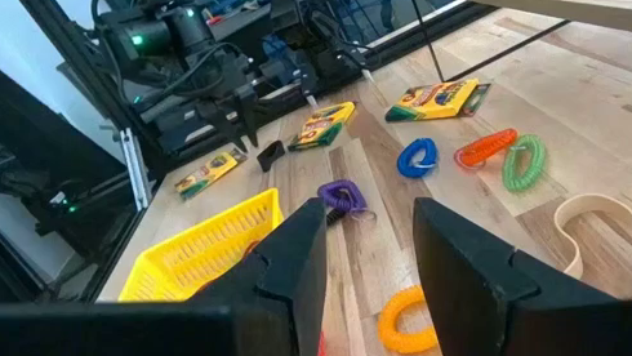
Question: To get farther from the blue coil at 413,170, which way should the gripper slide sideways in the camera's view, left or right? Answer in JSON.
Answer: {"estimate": "left"}

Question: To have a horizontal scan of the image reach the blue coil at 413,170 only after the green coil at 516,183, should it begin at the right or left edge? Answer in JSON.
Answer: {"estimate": "right"}

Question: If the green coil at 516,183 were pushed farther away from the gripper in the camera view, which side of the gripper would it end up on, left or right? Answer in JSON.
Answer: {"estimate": "right"}

